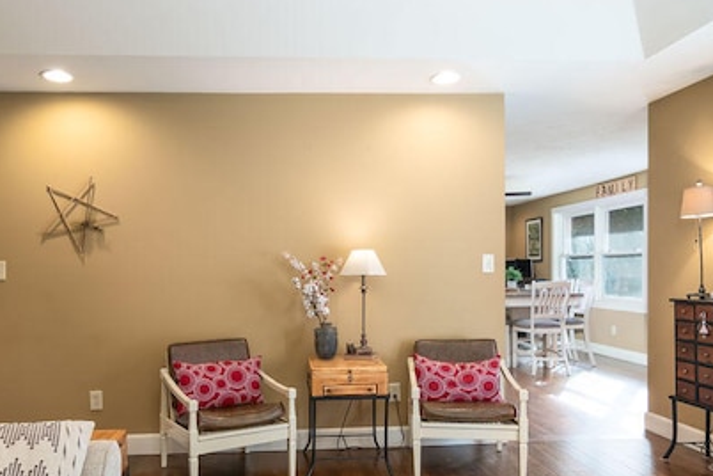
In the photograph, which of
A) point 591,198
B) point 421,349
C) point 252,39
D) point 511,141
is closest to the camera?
point 252,39

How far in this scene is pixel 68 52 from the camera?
2.82m

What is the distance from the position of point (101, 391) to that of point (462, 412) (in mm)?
2225

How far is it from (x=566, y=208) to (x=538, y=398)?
4.18m

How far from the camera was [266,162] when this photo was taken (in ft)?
11.7

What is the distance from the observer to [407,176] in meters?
3.70

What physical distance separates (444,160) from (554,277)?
217 inches

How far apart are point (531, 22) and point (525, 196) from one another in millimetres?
5783

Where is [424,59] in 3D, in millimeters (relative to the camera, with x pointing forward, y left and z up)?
(3120, -352, 945)

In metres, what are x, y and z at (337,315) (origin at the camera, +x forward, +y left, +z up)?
(3.59, 0.13, -0.51)

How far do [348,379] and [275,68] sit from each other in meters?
1.80

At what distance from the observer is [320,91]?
3.62m

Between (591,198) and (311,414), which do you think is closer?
(311,414)

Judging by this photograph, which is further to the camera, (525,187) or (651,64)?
(525,187)

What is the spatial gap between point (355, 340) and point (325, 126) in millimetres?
1399

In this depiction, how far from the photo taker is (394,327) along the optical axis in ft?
11.9

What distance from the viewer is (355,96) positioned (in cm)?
369

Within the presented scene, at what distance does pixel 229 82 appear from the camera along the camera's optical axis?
133 inches

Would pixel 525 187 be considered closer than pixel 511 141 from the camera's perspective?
No

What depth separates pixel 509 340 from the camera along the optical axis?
6.70 metres

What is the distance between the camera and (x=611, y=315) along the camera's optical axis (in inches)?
287

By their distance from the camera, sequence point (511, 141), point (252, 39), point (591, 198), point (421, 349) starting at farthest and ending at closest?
1. point (591, 198)
2. point (511, 141)
3. point (421, 349)
4. point (252, 39)

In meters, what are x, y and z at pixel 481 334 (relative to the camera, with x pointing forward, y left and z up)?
(3.70, -0.82, -0.65)
